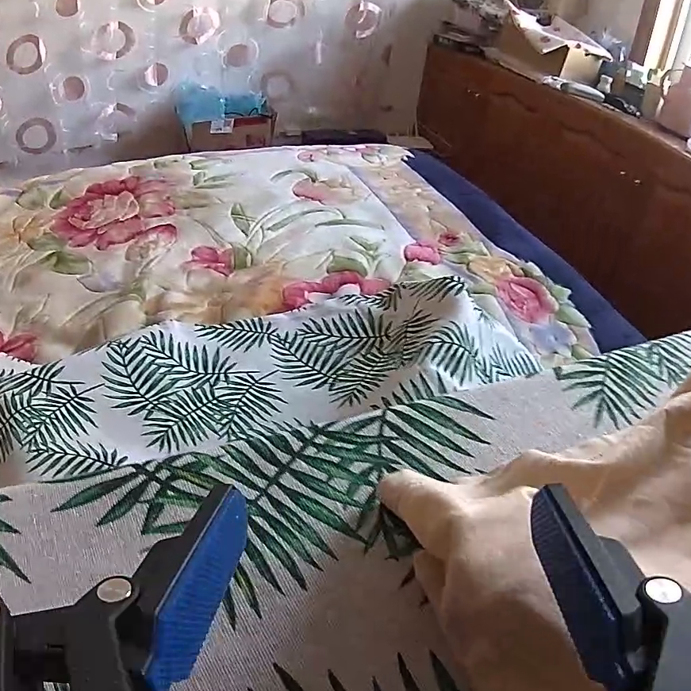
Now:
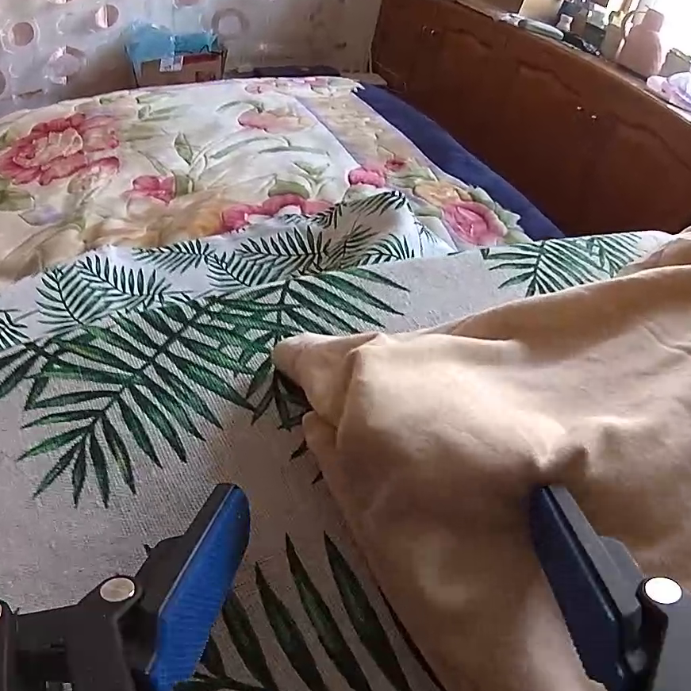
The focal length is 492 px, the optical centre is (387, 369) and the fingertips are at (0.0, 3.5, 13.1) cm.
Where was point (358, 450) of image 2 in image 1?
[467, 584]
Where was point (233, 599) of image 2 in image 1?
out of view
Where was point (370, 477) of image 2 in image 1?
[475, 611]
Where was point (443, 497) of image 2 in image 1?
[536, 626]
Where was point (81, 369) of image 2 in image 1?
[196, 497]
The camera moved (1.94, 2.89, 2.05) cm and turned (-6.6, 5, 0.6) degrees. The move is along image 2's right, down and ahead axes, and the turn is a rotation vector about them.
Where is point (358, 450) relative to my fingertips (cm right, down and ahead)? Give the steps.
In image 1: (467, 584)
Lens distortion: too large to triangulate
Estimated depth ≈ 12.6 cm
Right of the camera = (x - centre x) × depth / focal length = (358 - 387) × 12.6 / 492 = -0.7 cm
Down from the camera = (y - centre y) × depth / focal length = (450 - 369) × 12.6 / 492 = 2.1 cm
Offset = (right, down, depth) - fingertips = (-0.7, 2.1, 12.6) - (0.0, 3.5, 13.1) = (-0.7, -1.4, -0.5) cm
If I closed now, would that point be between the fingertips? maybe
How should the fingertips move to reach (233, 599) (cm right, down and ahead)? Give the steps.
In image 1: out of view, so can't triangulate
Estimated depth ≈ 11.1 cm
Right of the camera ≈ -3.9 cm
Down from the camera ≈ 5.8 cm
Offset = (right, down, depth) - fingertips = (-3.9, 5.8, 11.1) - (0.0, 3.5, 13.1) = (-3.9, 2.3, -2.0) cm
If I closed now, would that point be between the fingertips? no
